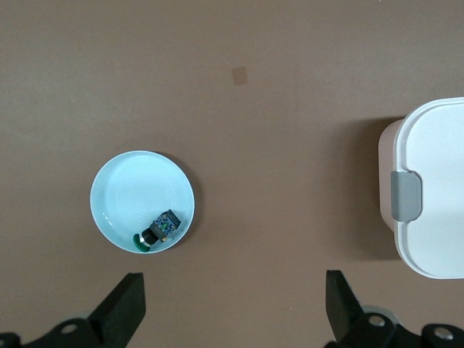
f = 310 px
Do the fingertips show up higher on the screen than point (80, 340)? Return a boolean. true
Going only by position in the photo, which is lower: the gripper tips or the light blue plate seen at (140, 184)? the gripper tips
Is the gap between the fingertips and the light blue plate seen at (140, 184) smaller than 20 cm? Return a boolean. false
